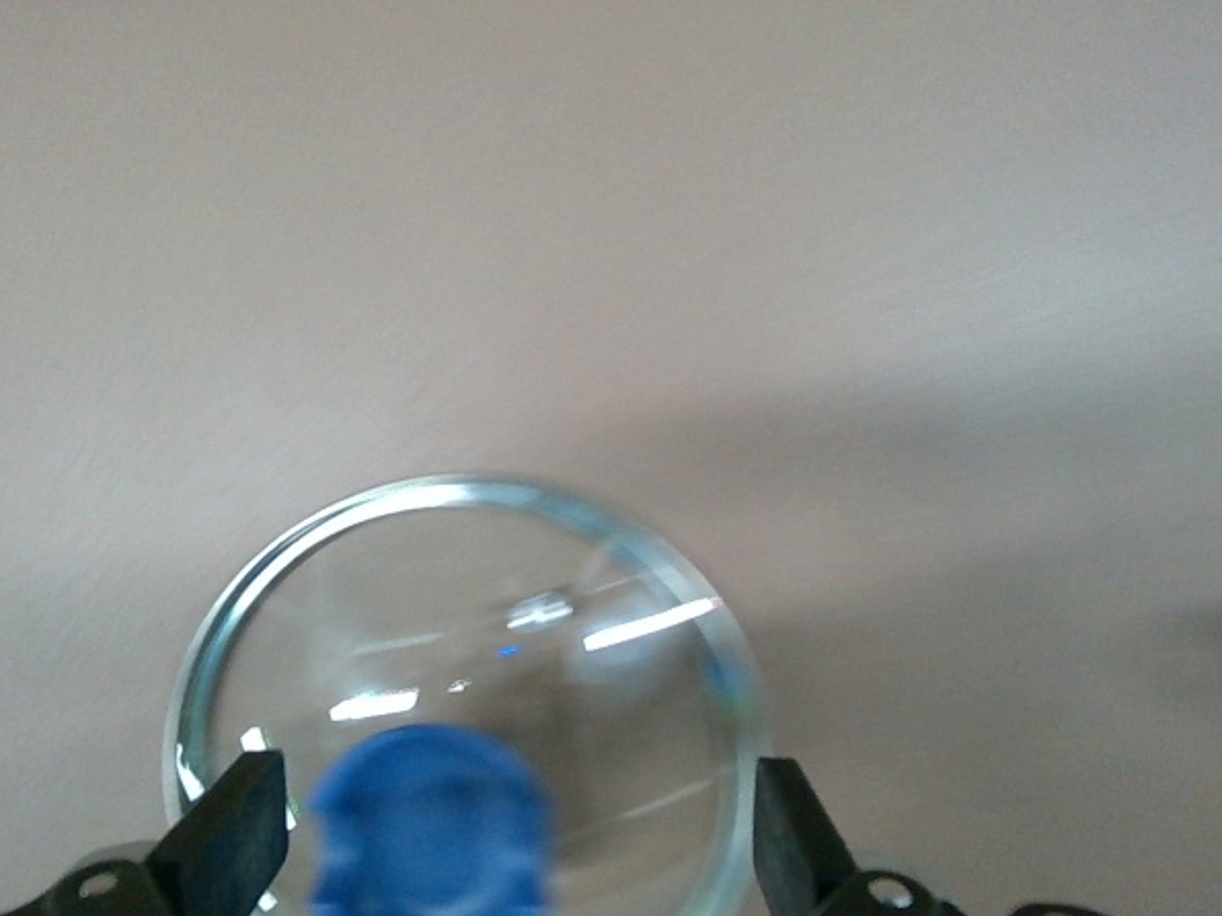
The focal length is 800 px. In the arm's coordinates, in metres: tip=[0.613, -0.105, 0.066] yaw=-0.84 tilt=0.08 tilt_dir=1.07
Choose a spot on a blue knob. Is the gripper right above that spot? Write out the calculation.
Blue knob: pixel (430, 845)
Where the gripper would land: (526, 781)
Offset right in the picture ≈ -0.022 m
Offset up in the picture ≈ -0.014 m
Picture right, in the arm's axes = (cos(yaw), sin(yaw)) = (cos(-0.84), sin(-0.84)) = (0.667, -0.745)
Picture up, in the arm's axes = (-sin(yaw), cos(yaw)) = (0.745, 0.667)
Move = offset right * picture right + offset up * picture up = -0.022 * (0.667, -0.745) + (-0.014) * (0.745, 0.667) = (-0.025, 0.007) m
Goal = tip + move = (0.613, -0.105) + (-0.025, 0.007) = (0.588, -0.098) m
Length of the move = sqrt((-0.025)^2 + 0.007^2) = 0.026 m
Lined up (within 0.02 m)? 0.026 >= 0.02, so no
